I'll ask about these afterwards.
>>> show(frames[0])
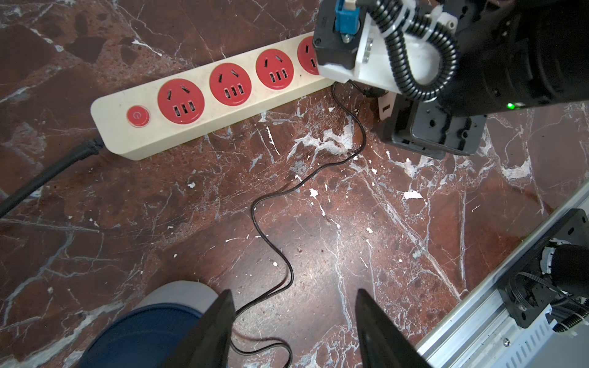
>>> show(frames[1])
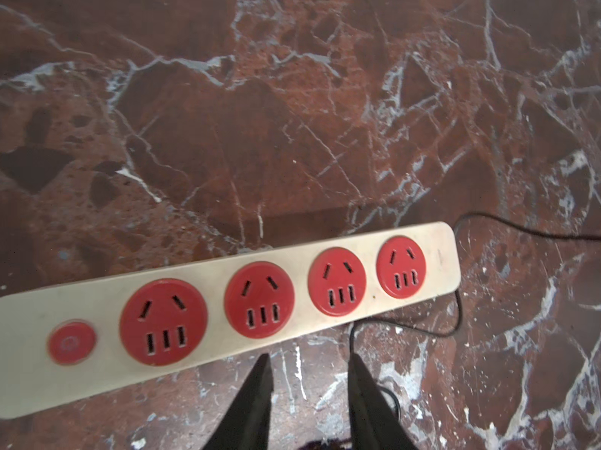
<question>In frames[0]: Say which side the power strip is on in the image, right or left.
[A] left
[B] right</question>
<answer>A</answer>
